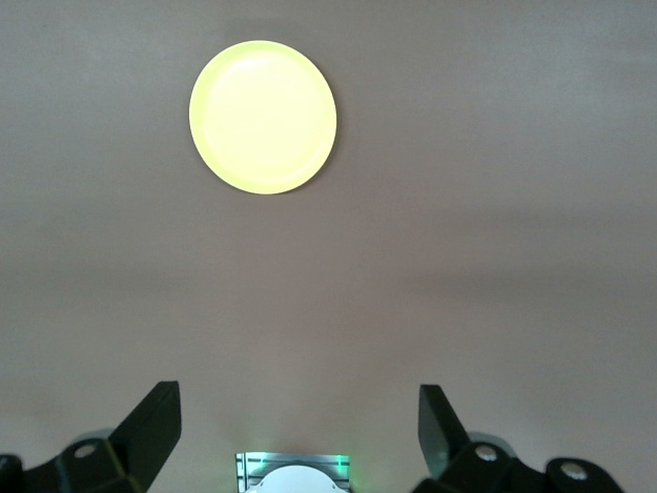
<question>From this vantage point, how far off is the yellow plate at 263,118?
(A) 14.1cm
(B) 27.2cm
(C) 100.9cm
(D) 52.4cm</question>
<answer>(D)</answer>
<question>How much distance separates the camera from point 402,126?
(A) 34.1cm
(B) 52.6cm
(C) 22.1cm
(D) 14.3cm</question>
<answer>(B)</answer>
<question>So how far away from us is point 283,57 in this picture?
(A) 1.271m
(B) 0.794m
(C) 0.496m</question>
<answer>(C)</answer>
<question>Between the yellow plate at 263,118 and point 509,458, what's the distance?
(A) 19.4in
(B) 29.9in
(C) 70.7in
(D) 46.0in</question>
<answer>(A)</answer>
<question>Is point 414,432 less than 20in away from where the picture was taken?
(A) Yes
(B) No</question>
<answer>(B)</answer>
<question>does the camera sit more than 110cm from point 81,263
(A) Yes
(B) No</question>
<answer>(B)</answer>
